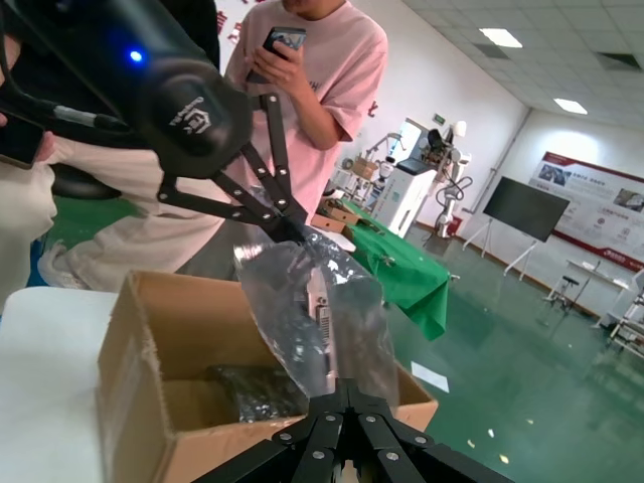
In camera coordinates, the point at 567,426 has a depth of 258 cm.
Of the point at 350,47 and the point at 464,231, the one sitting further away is the point at 464,231.
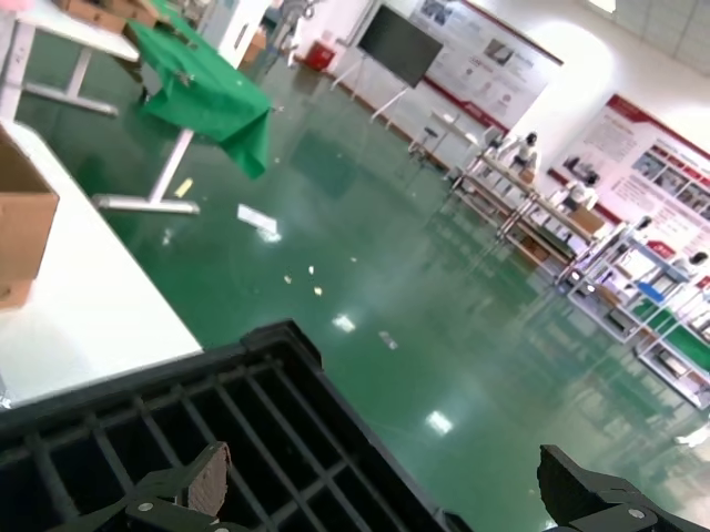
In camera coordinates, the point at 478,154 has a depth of 608 cm.
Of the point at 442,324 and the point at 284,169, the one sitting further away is the point at 284,169.
